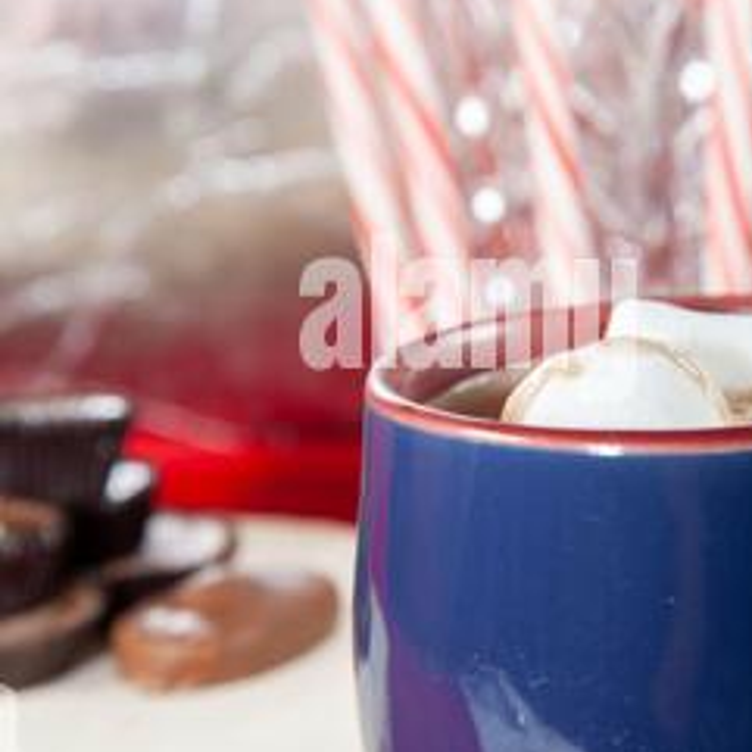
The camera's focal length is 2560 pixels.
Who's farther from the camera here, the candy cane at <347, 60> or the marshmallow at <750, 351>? The candy cane.
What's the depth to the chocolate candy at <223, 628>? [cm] ~45.5 cm.
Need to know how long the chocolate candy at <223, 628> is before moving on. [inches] ~1.6 in.
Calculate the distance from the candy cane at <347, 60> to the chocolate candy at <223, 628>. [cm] ~11.3 cm.
